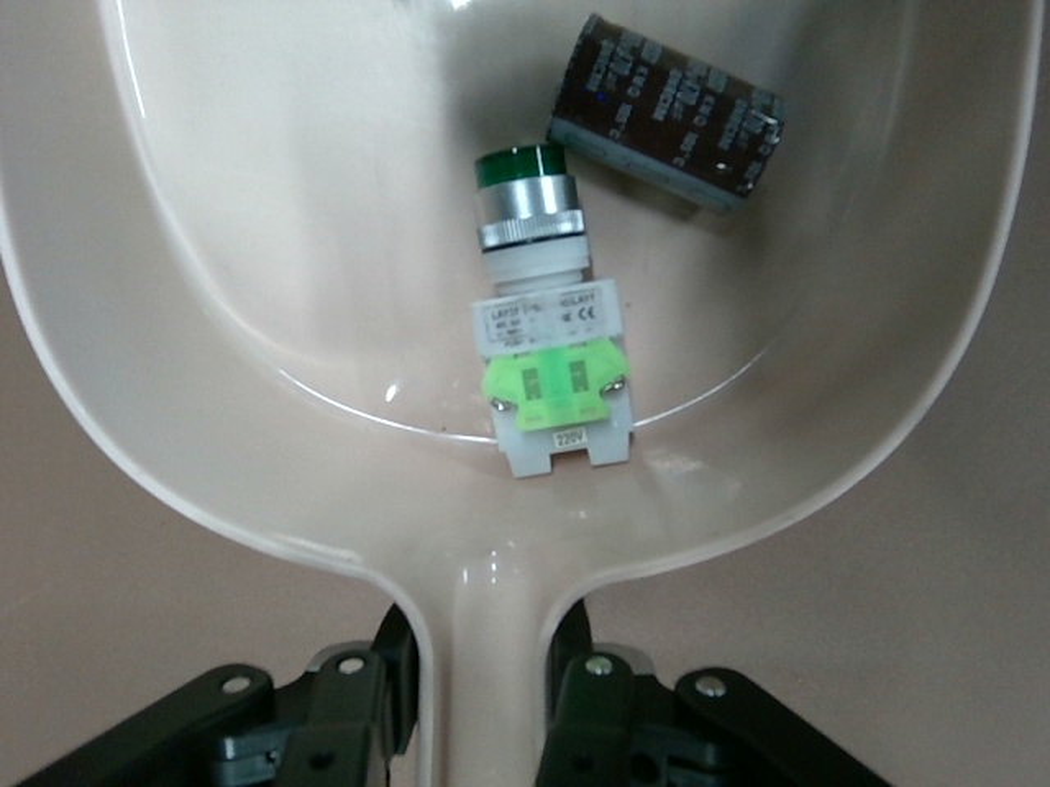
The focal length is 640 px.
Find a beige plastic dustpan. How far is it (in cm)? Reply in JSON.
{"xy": [199, 328], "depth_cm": 18.9}
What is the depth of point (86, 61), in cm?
17.0
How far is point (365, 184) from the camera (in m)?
0.197
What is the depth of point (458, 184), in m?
0.197
